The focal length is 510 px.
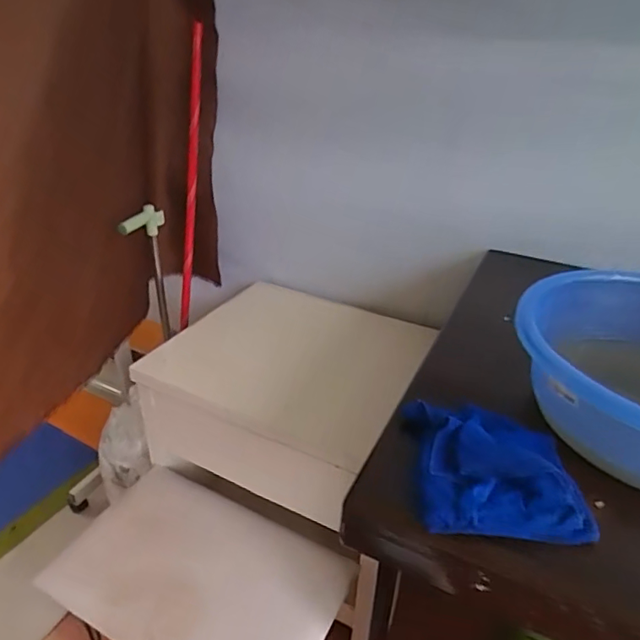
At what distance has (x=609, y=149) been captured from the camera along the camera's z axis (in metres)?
1.151

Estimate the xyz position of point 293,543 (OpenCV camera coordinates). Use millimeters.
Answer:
(-49, 415, 957)

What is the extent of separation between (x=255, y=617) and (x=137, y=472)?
53.6cm

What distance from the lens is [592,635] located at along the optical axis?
16.15 inches

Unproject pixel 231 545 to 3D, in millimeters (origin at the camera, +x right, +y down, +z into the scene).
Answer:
(-163, 414, 948)

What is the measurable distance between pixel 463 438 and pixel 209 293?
0.987 meters

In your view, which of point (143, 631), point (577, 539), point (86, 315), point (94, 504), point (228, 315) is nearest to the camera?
point (577, 539)

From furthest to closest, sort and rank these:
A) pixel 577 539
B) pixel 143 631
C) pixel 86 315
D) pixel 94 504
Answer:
pixel 94 504 → pixel 86 315 → pixel 143 631 → pixel 577 539

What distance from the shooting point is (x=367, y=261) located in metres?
1.718

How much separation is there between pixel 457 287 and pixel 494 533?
70.0cm

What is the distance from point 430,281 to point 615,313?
0.507 m

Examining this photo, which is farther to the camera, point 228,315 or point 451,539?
point 228,315

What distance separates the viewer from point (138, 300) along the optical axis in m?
1.179

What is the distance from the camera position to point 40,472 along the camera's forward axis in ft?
5.009

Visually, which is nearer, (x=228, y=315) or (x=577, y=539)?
(x=577, y=539)

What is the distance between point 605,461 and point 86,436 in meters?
1.535

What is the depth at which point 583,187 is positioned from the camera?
1.276 meters

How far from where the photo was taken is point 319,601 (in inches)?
33.70

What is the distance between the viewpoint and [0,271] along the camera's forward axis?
0.843 m

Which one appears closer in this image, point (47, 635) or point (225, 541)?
point (225, 541)

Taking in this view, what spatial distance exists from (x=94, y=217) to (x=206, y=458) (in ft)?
1.704

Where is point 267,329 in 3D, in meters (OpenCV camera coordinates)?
(-0.115, 0.021, 1.122)

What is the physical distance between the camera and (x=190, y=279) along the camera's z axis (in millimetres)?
1383
